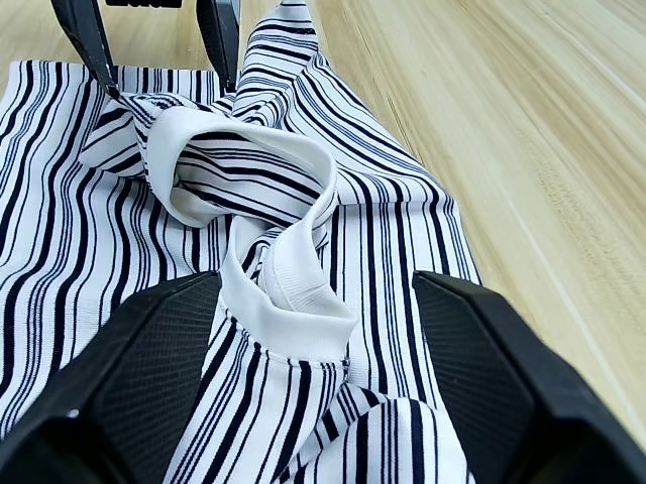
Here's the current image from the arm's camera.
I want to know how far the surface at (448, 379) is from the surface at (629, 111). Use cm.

37.2

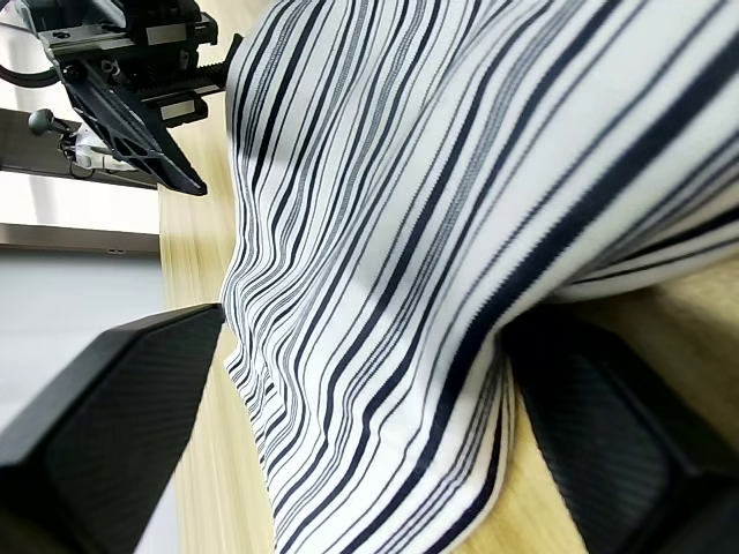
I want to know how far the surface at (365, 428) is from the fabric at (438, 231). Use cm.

8.1

